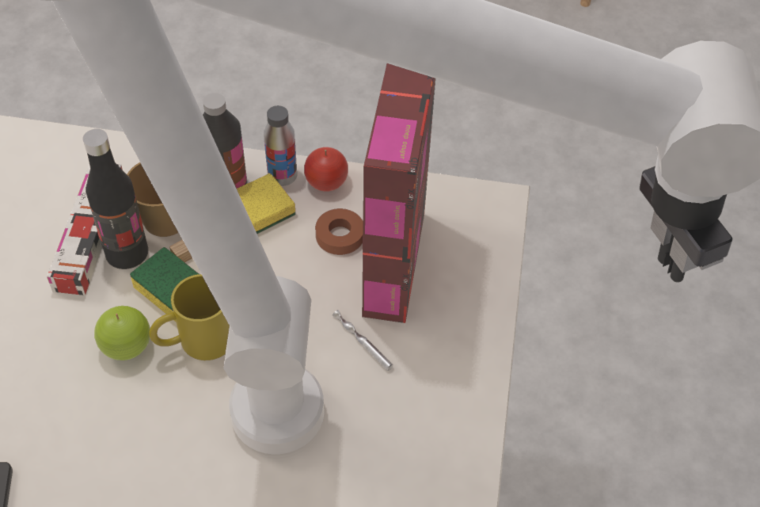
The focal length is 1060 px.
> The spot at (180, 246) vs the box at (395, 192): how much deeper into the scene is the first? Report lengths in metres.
0.25 meters
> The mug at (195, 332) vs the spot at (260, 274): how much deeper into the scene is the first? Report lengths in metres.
0.26 meters
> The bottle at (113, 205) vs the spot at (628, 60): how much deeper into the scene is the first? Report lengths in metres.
0.52 meters
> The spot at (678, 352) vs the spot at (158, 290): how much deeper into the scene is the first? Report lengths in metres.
0.85 meters
